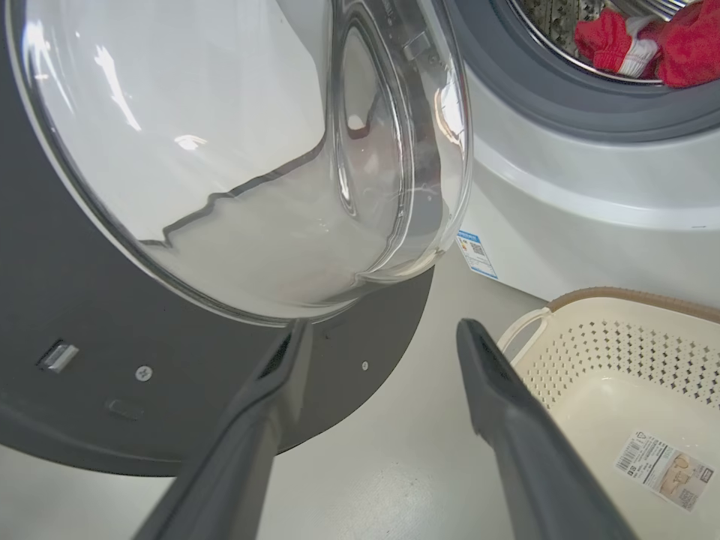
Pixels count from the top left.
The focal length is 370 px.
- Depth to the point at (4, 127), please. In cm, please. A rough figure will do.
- 14 cm
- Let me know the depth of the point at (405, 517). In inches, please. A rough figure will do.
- 18 in
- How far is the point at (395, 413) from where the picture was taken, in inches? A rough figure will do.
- 23 in
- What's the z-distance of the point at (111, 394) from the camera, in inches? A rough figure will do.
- 7 in
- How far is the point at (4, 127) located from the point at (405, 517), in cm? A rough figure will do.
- 52 cm
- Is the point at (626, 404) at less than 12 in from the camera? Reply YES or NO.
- NO
